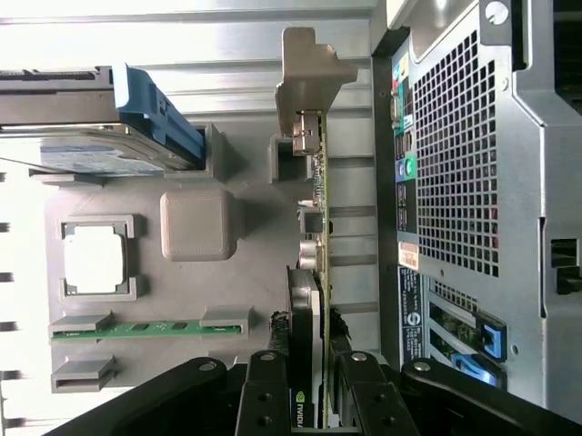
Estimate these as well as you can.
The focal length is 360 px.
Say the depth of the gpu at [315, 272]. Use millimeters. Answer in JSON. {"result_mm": 153}
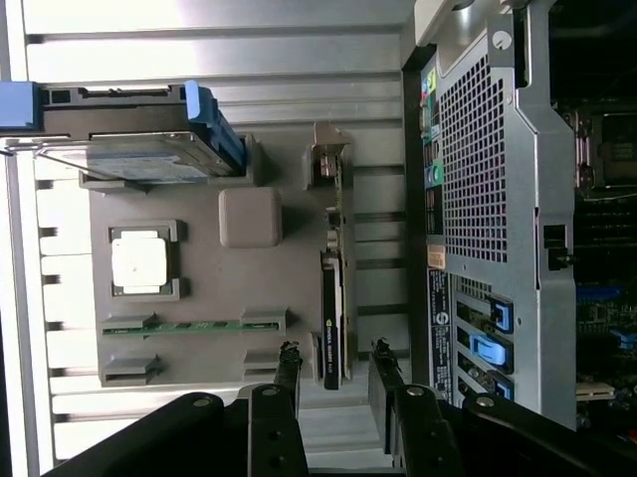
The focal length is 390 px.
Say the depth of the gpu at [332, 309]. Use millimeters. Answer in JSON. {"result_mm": 255}
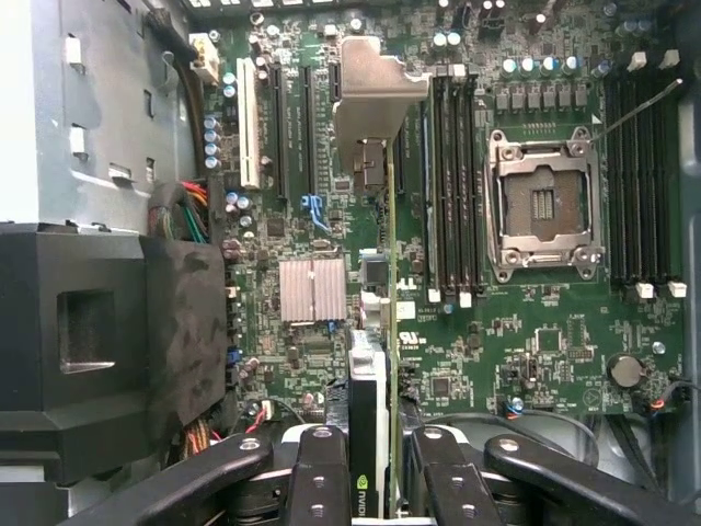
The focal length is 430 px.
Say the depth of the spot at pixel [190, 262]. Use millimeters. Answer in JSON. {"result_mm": 232}
